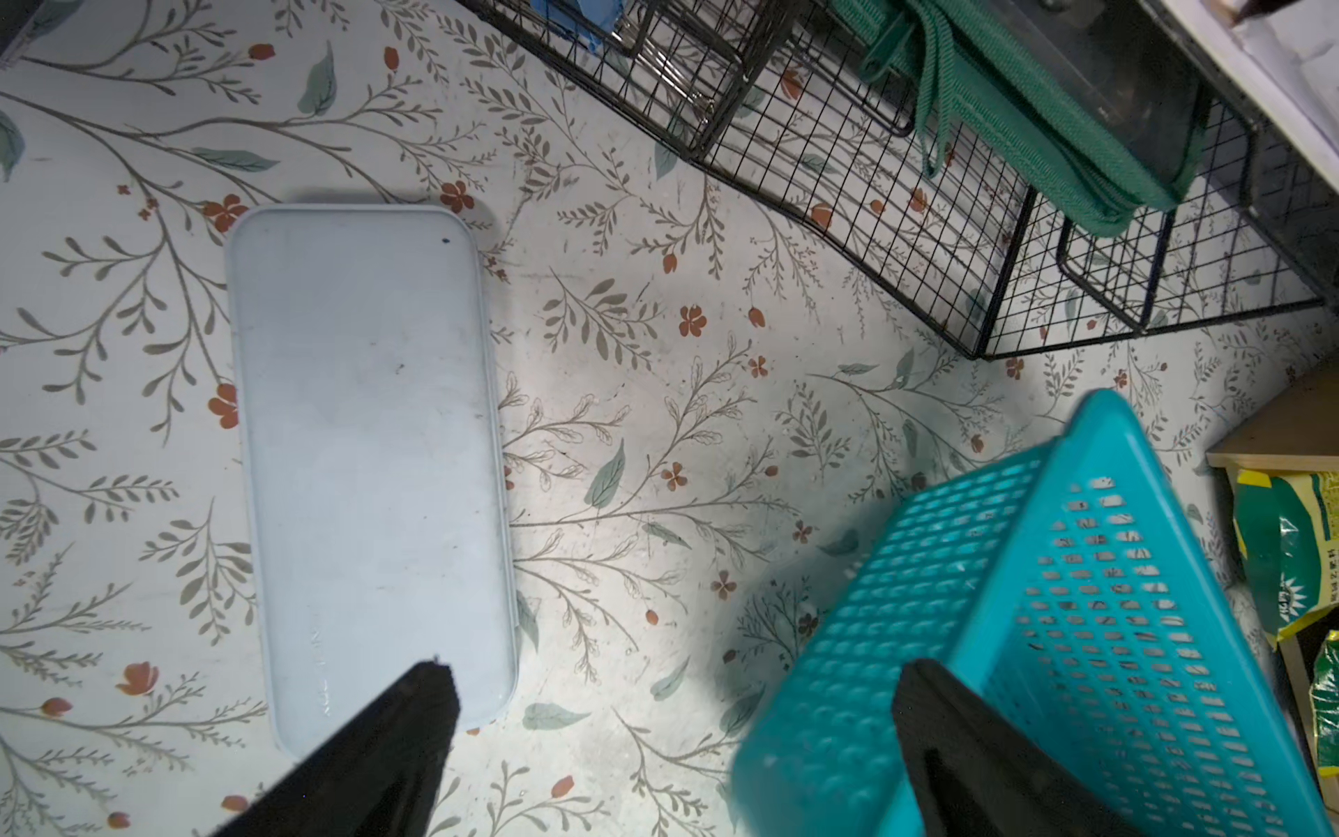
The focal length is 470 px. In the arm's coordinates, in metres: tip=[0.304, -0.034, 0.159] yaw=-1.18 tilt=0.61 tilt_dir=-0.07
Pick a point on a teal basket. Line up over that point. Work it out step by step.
Teal basket: pixel (1095, 652)
Where the gripper would land: (580, 545)
Gap right in the image ≈ 0.273 m
Gap up in the image ≈ -0.062 m
Image right, in the arm's axes = (cos(yaw), sin(yaw)) = (cos(-1.18), sin(-1.18)) = (0.381, -0.925)
Image up, in the arm's axes = (-sin(yaw), cos(yaw)) = (0.925, 0.381)
Move = gap right * image right + gap up * image up = 0.273 * (0.381, -0.925) + (-0.062) * (0.925, 0.381) = (0.047, -0.276) m
New position = tip + move = (0.304, -0.034) + (0.047, -0.276) = (0.351, -0.310) m
Distance to move = sqrt(0.047^2 + (-0.276)^2) = 0.280 m
Already lined up (within 0.02 m)? 0.280 >= 0.02, so no
